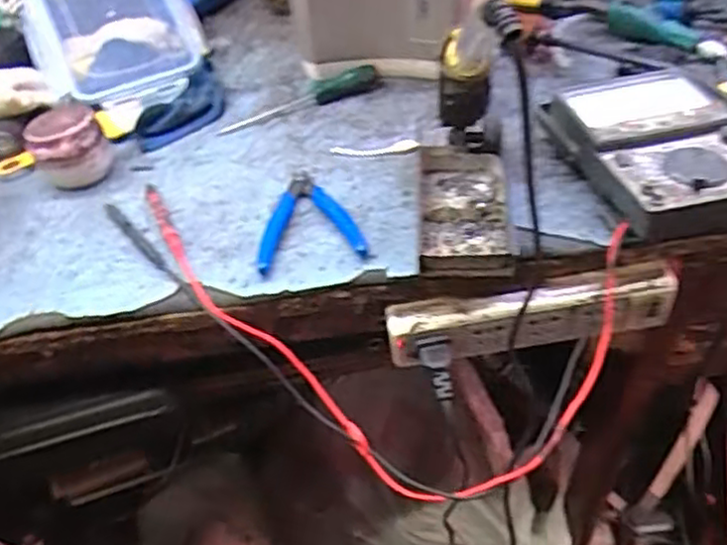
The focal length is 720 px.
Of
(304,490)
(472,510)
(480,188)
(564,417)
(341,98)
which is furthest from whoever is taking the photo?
(304,490)

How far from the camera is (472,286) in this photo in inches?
20.27

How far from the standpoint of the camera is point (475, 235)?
52.4cm

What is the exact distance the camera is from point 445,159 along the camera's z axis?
0.578 meters

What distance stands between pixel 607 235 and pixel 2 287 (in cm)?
44.8

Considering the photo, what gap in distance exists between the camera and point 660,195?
1.587 ft

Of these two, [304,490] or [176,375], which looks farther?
[304,490]

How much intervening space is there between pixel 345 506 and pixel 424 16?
67.2 centimetres

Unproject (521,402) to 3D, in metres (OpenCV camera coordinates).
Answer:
(0.230, 0.190, 1.042)

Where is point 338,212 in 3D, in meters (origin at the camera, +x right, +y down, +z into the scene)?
(-0.019, -0.046, 0.546)

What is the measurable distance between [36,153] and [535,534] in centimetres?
78.6

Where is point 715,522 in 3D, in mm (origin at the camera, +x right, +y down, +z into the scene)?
(528, 376, 1073)

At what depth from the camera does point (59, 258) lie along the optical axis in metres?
0.555

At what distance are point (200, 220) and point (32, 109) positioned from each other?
7.95 inches

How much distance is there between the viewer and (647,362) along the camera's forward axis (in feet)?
2.203

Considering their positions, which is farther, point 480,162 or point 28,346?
point 480,162

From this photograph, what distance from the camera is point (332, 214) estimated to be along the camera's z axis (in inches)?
21.62

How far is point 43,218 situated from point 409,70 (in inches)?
13.97

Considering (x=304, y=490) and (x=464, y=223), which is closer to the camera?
(x=464, y=223)

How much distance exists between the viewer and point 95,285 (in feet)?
1.725

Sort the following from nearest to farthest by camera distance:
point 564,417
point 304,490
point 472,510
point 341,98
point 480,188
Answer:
point 564,417 → point 480,188 → point 341,98 → point 472,510 → point 304,490

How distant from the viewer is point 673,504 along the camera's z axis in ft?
3.591

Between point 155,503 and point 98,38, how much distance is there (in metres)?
0.772
